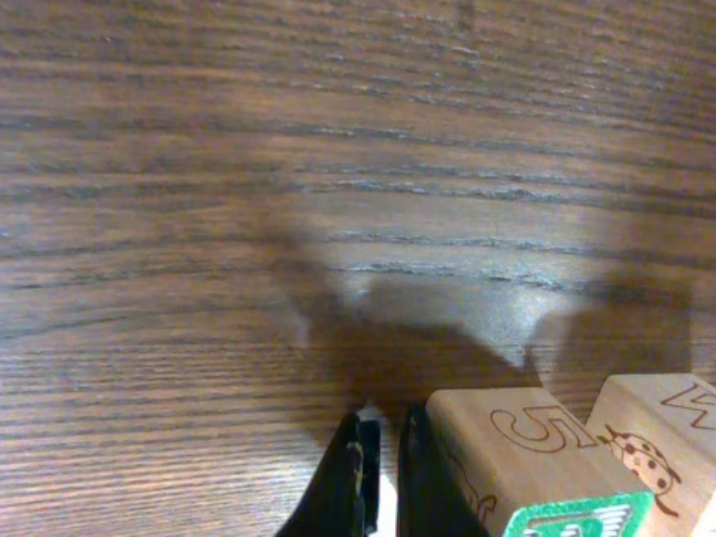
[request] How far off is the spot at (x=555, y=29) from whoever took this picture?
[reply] 7.7 centimeters.
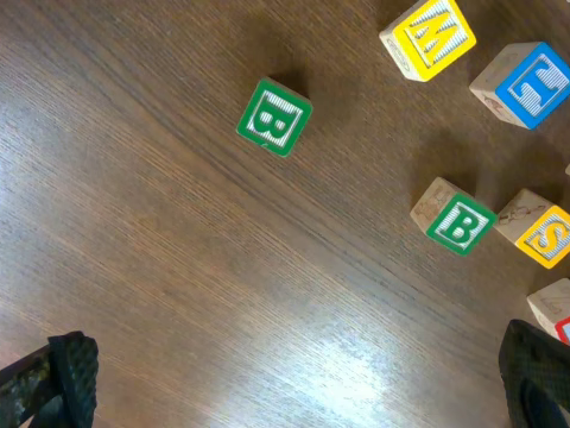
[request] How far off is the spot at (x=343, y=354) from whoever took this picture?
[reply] 28.9 centimeters.
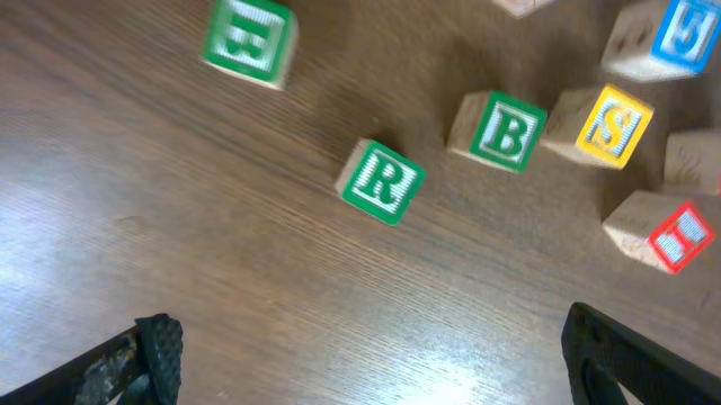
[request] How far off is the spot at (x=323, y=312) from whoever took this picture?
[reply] 20.7 centimeters.
